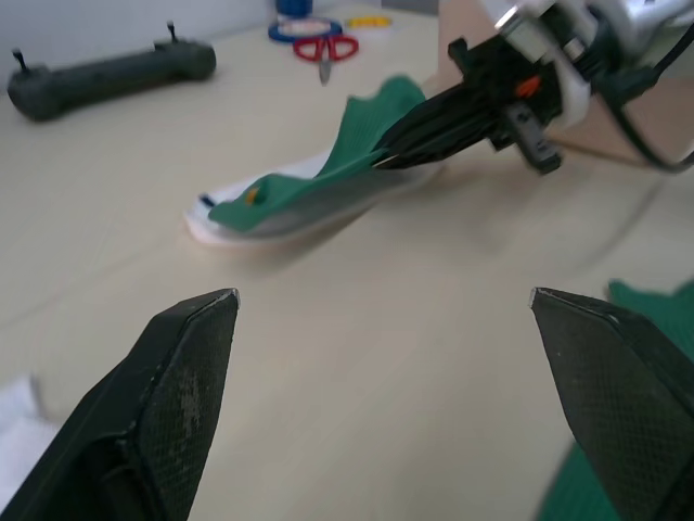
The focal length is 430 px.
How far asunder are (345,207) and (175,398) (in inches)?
9.82

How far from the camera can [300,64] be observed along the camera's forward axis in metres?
0.585

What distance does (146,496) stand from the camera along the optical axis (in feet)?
0.188

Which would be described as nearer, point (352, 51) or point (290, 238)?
point (290, 238)

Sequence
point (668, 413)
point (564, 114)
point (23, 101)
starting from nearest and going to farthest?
point (668, 413) < point (564, 114) < point (23, 101)

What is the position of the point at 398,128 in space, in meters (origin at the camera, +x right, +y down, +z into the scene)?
(0.031, -0.082, 0.269)

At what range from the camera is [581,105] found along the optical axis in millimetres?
232

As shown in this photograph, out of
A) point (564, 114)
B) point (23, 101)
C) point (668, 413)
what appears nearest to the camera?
point (668, 413)

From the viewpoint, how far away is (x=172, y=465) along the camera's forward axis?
6.3 centimetres

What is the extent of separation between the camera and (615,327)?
0.071m

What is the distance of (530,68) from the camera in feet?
0.771

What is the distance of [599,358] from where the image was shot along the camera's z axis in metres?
0.074

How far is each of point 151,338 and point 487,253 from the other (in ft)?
0.772

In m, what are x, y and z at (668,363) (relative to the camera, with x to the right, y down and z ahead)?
(0.047, 0.016, 0.063)

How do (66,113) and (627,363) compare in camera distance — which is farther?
(66,113)

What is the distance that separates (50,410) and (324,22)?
27.43 inches

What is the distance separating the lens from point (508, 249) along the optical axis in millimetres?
273

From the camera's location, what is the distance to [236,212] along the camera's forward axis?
0.267 meters

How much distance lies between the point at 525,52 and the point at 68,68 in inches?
18.92

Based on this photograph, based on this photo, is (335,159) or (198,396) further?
(335,159)

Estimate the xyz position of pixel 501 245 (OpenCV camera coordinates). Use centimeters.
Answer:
(9.9, -0.8, 27.6)

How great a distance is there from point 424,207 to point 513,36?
0.395 ft

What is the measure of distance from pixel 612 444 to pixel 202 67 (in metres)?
0.567
